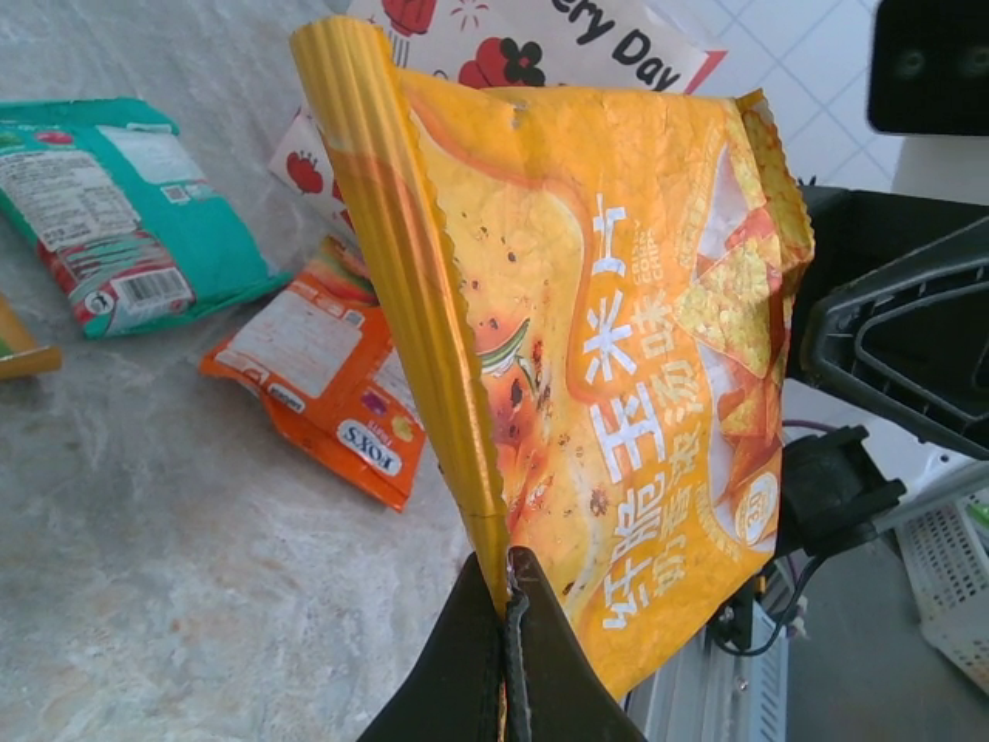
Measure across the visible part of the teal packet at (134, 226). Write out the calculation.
Real size ≈ 15.0 cm
Edge pixels: (51, 102), (195, 317)
Size in the image = √((195 - 51)² + (317 - 102)²) = 259 px
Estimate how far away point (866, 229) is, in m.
0.194
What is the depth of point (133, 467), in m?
0.281
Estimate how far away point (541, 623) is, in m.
0.069
